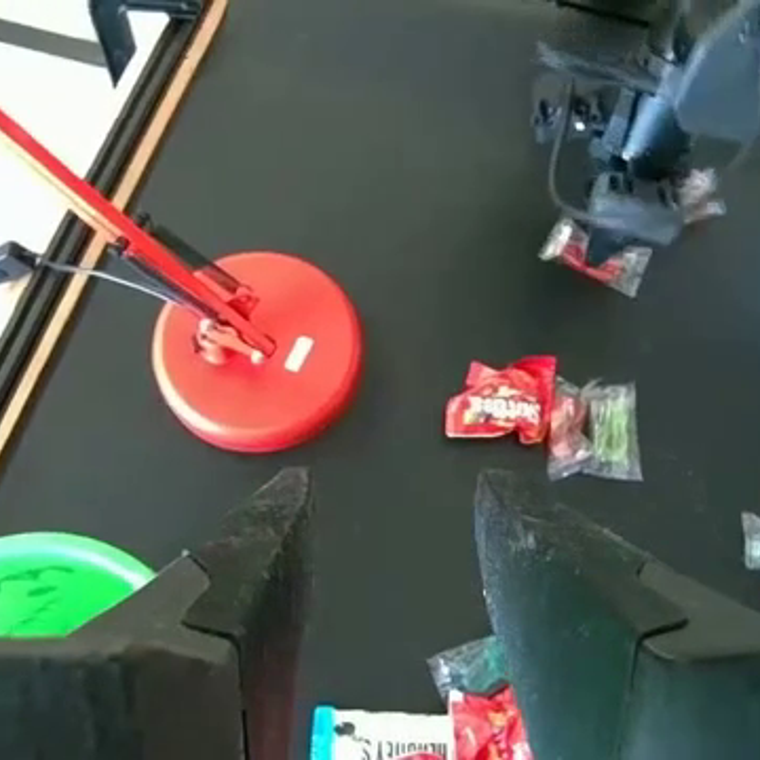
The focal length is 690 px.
The lateral shift required before the jaws line up with the red candy at pixel (501, 404) is 101mm right.
Along the tool axis, the red candy at pixel (501, 404) sits beyond the tool tip by 347mm.
